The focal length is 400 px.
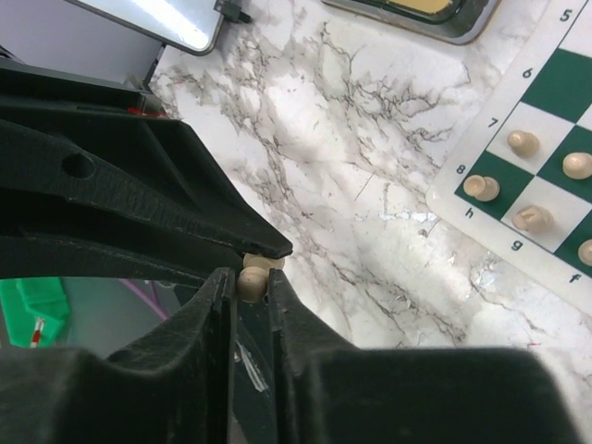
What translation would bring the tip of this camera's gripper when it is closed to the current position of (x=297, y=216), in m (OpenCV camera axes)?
(0.017, -0.025, 0.255)

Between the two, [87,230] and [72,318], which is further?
[72,318]

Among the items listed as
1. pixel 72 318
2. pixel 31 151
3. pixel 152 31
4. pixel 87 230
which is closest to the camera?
pixel 31 151

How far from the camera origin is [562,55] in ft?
0.874

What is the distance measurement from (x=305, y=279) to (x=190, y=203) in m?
0.257

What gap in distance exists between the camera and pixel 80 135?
137 mm

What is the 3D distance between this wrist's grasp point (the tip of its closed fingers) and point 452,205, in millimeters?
209

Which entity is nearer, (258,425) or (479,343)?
(479,343)

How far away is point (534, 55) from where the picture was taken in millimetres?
277

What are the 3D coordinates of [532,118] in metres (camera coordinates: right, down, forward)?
(0.156, -0.068, 0.276)

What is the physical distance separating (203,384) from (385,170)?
0.302 metres

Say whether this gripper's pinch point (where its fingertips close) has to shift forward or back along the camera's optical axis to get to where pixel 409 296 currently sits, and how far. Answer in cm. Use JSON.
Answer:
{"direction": "forward", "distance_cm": 17.8}

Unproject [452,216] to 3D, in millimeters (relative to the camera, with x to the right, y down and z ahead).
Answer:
(116, -4, 307)

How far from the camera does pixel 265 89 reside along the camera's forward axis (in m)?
0.439

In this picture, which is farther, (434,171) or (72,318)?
(72,318)

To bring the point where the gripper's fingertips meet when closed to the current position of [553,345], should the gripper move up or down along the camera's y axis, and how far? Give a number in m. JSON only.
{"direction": "down", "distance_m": 0.059}

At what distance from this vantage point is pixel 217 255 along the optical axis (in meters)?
0.160

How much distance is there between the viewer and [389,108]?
343 millimetres

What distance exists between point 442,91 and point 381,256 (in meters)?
0.139

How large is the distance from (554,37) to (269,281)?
0.263 meters

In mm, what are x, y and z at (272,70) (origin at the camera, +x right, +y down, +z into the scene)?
(-26, -163, 433)

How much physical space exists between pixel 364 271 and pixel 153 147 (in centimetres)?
23.9

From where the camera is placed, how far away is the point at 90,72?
1.979 ft

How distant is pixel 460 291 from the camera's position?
30.2cm

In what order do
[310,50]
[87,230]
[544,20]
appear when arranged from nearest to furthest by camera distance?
[87,230] → [544,20] → [310,50]

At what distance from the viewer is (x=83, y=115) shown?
0.135 m

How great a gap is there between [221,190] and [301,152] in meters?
0.245
